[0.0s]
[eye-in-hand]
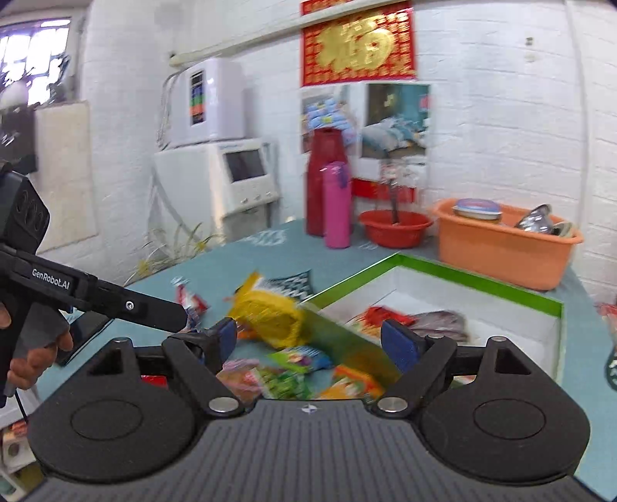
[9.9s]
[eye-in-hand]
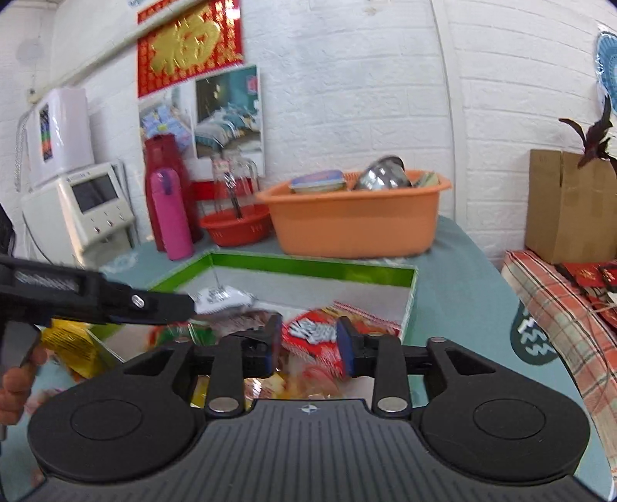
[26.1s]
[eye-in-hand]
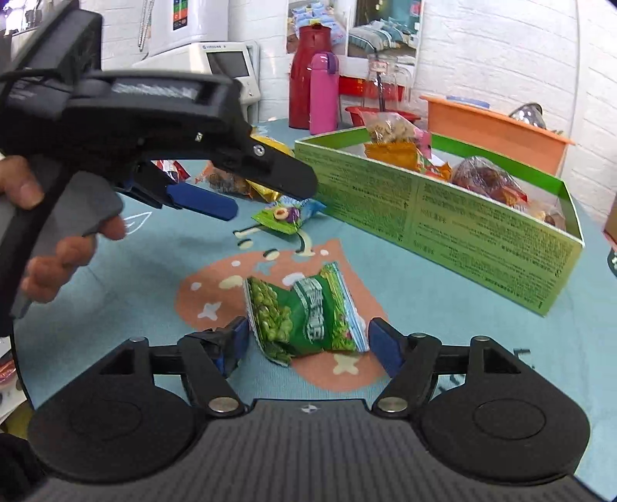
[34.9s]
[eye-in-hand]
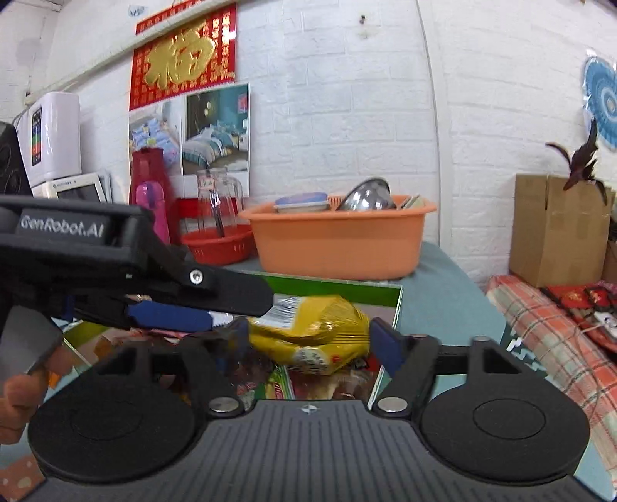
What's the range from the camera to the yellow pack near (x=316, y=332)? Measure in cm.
15.8 centimetres

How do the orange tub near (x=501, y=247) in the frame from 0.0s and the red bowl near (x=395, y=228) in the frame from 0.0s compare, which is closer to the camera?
The orange tub

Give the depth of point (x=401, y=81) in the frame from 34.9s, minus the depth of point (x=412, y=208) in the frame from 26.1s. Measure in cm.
34.4 centimetres

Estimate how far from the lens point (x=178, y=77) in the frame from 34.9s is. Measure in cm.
61.3 centimetres

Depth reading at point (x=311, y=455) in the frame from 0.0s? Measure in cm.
4.2 centimetres

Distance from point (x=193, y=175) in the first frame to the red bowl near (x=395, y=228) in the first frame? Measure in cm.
62.9 centimetres

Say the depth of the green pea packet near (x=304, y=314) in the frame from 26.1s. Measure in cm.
14.6 centimetres

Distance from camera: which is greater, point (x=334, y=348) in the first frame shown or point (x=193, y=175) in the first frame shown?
Point (x=193, y=175) in the first frame shown

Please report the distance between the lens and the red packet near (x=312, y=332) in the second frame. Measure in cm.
23.8 centimetres

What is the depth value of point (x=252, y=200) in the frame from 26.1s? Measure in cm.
31.7 centimetres

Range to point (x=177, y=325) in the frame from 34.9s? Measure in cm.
17.0 centimetres

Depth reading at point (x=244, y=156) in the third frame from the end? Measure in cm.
64.6 centimetres

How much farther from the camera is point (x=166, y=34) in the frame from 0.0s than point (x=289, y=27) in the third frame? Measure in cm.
21.9 centimetres

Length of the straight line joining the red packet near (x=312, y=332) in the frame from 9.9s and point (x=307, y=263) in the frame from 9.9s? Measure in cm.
9.6 centimetres

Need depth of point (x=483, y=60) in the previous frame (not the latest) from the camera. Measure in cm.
49.4 centimetres

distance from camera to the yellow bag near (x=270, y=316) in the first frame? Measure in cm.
31.0 centimetres

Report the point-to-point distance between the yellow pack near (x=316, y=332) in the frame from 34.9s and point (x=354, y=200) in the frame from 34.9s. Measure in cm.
28.6 centimetres

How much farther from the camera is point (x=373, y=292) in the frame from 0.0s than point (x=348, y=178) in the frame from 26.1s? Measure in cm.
16.8 centimetres

